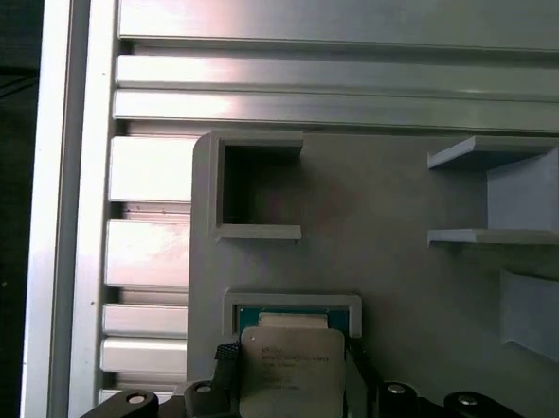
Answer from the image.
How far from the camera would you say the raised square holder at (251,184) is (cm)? 17.1
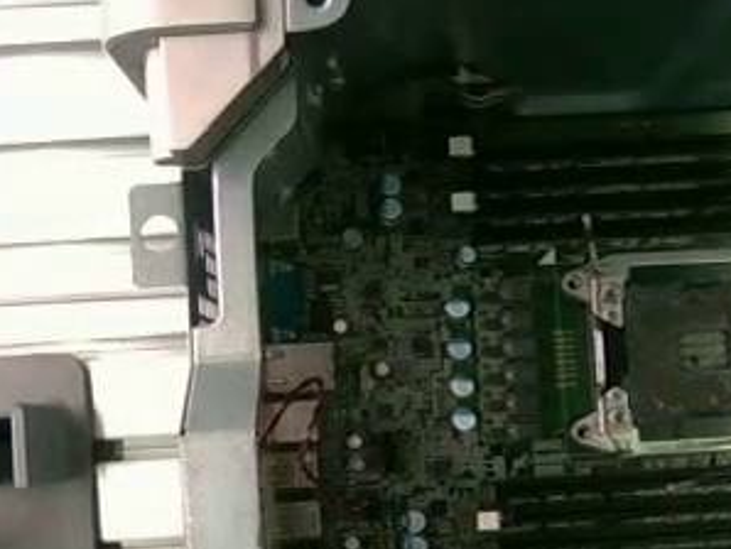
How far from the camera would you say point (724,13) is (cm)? 27.0
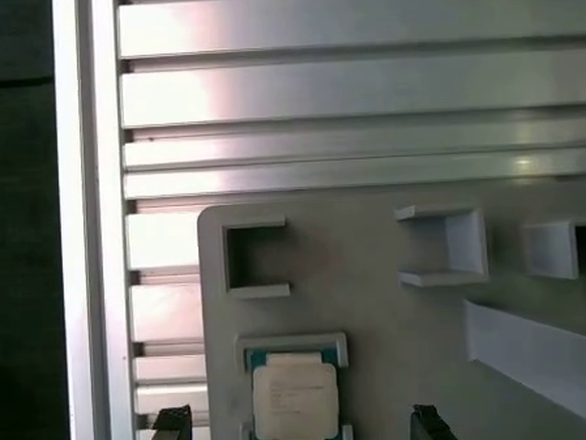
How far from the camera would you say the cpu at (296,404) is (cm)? 26.3
